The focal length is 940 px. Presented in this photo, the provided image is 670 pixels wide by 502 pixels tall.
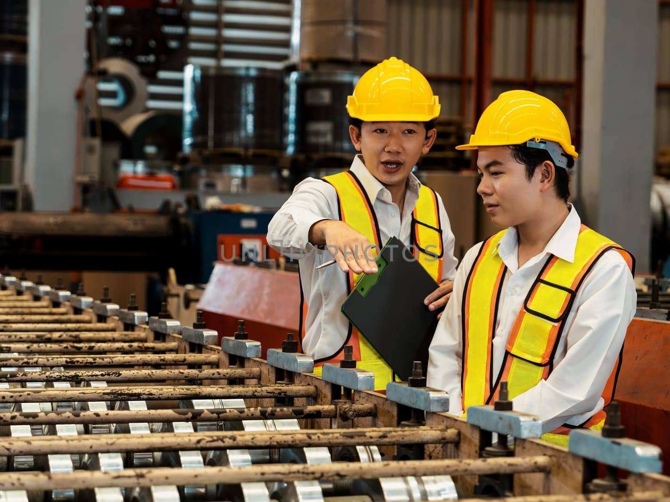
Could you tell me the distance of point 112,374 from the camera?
205 cm

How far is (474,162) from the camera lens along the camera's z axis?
14.3 m

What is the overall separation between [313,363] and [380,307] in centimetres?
48

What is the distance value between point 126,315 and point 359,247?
0.97m

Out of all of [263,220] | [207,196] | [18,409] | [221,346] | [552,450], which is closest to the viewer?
[552,450]

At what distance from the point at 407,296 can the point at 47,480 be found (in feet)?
4.67

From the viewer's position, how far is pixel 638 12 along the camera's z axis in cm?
874

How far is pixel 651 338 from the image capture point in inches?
118

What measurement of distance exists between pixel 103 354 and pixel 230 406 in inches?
30.8

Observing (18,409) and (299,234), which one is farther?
(299,234)

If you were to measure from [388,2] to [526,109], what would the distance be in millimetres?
14882

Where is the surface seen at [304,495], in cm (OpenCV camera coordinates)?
(-4, 34, 132)

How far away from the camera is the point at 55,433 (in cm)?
174

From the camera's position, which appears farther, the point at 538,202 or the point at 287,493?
the point at 538,202

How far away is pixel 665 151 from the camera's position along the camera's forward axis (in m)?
15.4

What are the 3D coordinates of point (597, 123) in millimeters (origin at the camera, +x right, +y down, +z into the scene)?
(2465, -1202, 8855)

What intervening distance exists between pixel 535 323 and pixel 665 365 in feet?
3.57

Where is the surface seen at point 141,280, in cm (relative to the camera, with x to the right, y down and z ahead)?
(-170, 26, 827)

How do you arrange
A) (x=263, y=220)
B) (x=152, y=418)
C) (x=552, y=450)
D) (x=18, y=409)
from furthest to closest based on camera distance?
(x=263, y=220), (x=18, y=409), (x=152, y=418), (x=552, y=450)

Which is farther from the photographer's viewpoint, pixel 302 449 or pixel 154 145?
pixel 154 145

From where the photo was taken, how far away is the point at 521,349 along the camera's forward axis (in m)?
2.05

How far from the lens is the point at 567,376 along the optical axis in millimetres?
1931

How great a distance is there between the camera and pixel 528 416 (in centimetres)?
139
